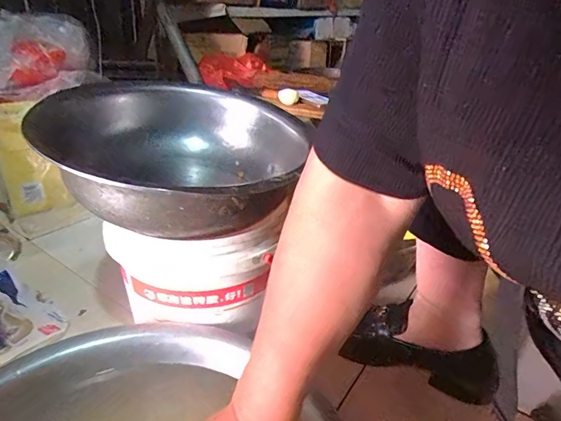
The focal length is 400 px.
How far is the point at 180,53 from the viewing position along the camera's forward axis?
51.06 inches

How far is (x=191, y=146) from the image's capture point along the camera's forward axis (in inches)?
25.80

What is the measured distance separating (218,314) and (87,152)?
282 mm

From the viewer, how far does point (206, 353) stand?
48.7 centimetres

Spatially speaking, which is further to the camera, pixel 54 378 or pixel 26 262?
pixel 26 262

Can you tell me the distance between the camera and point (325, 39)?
193.1 centimetres

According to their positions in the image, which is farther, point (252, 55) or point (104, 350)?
point (252, 55)

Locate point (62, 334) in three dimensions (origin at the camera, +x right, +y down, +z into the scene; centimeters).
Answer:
(-33.8, 19.3, 62.8)

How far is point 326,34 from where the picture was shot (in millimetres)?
1940

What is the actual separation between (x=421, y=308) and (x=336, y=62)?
1.694 metres

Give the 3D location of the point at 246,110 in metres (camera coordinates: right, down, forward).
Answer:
(-0.056, -0.164, 0.661)

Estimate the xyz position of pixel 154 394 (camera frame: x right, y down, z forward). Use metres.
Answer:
(-0.142, 0.208, 0.455)

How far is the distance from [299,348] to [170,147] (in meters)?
0.446

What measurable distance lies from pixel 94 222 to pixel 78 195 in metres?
0.602

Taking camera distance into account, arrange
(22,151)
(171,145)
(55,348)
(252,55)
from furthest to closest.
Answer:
(252,55) > (22,151) > (171,145) > (55,348)

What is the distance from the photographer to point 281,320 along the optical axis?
300mm

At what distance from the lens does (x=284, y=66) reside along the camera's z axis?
1.754 metres

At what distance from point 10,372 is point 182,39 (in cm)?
115.4

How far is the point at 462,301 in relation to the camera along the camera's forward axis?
519mm

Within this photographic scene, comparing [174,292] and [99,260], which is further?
[99,260]

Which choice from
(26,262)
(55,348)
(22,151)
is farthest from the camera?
(22,151)

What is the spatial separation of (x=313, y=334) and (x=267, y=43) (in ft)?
5.074

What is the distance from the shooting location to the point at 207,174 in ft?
2.075
